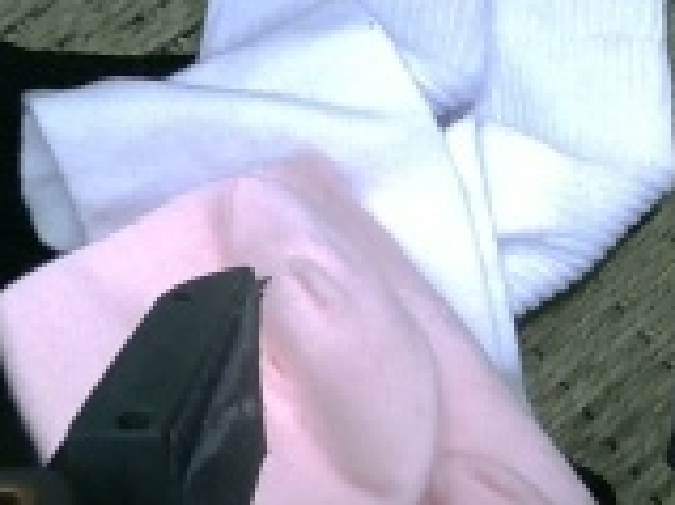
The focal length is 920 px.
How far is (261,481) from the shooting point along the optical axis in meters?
0.146

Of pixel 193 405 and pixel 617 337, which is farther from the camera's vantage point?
pixel 617 337

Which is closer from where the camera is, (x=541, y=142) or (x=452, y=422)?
(x=452, y=422)

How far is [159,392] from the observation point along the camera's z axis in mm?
79

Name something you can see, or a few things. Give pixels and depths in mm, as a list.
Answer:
- pink sock (375, 426): 147 mm
- white socks (481, 44): 226 mm

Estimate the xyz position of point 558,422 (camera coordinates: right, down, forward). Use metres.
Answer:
(0.054, 0.041, 0.220)

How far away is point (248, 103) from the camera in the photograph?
0.646 feet

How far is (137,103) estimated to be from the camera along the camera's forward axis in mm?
194

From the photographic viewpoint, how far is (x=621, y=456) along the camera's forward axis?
219 millimetres

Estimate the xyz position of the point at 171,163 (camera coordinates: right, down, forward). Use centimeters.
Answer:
(-3.4, -1.8, 19.4)

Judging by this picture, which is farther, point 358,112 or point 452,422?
point 358,112

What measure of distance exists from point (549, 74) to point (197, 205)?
0.109m

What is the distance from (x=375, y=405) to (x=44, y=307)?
63 mm

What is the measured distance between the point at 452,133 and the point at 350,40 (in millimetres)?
31

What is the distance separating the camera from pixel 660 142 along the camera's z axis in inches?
9.18

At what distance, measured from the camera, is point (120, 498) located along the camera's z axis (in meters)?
0.073

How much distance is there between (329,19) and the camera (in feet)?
0.694

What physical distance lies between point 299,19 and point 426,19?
3.3 cm
